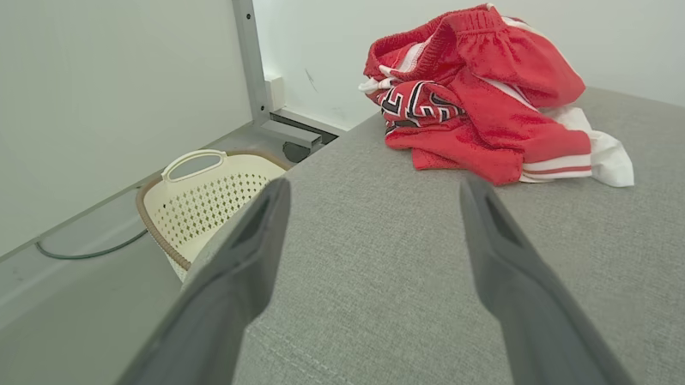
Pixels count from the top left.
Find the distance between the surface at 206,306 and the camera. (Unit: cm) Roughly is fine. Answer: 7 cm
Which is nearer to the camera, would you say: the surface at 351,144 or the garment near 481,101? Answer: the garment near 481,101
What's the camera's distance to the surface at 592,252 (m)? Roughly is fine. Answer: 0.26 m
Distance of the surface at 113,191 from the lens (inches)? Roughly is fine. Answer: 32 in
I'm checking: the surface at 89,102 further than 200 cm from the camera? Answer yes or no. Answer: no
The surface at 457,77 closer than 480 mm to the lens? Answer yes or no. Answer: yes
